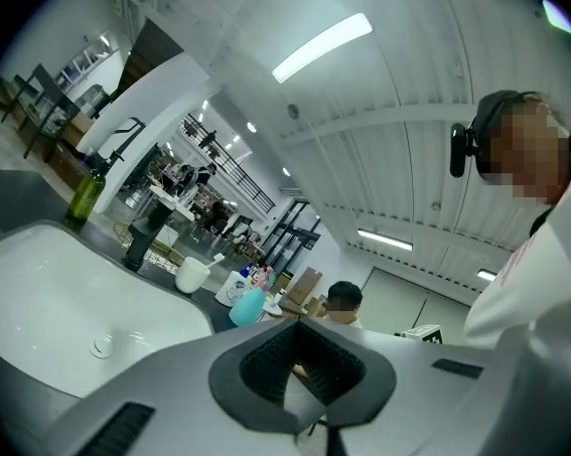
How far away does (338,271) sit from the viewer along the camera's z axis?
444.8cm

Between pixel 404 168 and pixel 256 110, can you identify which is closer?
pixel 404 168

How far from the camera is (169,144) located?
5.082 m

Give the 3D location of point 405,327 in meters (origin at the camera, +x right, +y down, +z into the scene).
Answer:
(2.912, 2.400, 2.605)

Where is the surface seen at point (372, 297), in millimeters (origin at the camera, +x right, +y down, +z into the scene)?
(2386, 1902, 3547)

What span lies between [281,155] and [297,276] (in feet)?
12.858

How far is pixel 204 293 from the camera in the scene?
1.430 ft

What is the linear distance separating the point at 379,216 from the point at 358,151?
1382 millimetres

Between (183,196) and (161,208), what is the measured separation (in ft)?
7.244

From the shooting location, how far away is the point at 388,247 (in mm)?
3298

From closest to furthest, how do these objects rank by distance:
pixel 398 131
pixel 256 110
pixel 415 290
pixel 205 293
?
1. pixel 205 293
2. pixel 398 131
3. pixel 256 110
4. pixel 415 290

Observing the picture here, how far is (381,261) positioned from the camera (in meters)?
3.871

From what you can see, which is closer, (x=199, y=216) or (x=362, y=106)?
(x=362, y=106)

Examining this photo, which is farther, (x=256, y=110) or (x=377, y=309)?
(x=377, y=309)

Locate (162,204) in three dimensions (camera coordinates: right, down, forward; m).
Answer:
(-0.283, -0.058, 0.300)

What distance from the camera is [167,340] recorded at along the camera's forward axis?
184 millimetres

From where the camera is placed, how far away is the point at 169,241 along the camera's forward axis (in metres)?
1.710

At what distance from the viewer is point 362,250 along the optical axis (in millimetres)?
4413

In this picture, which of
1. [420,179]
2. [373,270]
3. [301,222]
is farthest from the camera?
[301,222]

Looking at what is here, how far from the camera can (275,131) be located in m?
2.554

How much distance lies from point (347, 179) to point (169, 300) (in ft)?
9.361

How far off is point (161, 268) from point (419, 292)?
480.1cm

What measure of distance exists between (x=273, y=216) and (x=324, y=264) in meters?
2.604
